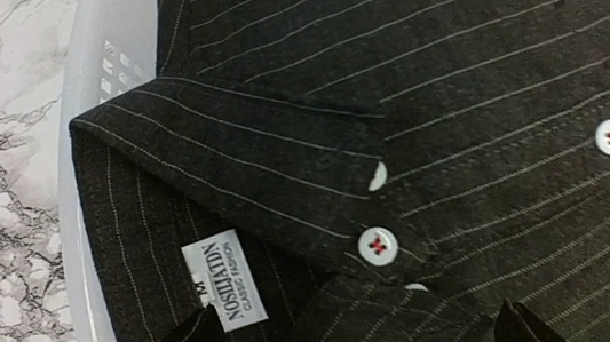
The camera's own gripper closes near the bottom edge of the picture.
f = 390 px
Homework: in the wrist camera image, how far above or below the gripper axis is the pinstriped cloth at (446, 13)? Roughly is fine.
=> 72 millimetres up.
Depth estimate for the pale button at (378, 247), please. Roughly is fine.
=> 107 millimetres.
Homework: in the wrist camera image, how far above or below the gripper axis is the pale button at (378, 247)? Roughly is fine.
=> 12 millimetres up.
